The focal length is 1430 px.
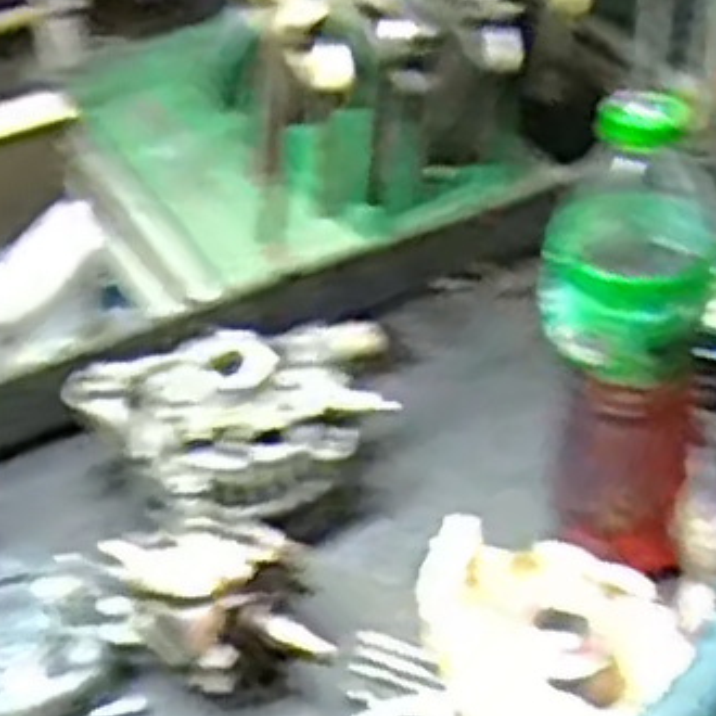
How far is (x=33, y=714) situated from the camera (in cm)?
70.4

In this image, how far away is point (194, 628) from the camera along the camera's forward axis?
0.68 meters

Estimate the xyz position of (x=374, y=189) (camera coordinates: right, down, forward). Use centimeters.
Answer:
(0.8, -8.6, 72.9)

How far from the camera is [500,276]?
0.93m

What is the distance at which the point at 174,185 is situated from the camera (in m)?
1.10

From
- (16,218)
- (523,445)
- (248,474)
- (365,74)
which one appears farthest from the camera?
(16,218)

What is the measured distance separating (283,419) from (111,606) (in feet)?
0.42

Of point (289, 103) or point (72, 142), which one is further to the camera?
point (72, 142)

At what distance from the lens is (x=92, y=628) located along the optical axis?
716 millimetres

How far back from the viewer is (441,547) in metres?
0.72

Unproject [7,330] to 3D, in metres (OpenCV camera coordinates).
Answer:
(-0.402, -0.031, 1.630)

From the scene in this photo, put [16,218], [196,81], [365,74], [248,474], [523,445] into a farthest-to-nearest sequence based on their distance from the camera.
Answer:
[16,218] → [196,81] → [523,445] → [248,474] → [365,74]

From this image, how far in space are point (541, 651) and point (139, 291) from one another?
60.6 cm

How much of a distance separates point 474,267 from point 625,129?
1.009ft

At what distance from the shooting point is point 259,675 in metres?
0.71

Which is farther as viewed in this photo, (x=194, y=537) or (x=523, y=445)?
(x=523, y=445)

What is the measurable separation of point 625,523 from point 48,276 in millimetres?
1038

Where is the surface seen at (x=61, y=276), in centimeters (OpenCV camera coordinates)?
(-34.1, -9.4, 163.7)

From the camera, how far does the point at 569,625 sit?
2.334 ft

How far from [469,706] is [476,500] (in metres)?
0.15

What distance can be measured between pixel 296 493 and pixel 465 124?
0.23 m

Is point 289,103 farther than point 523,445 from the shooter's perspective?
No

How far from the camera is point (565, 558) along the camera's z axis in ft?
2.42
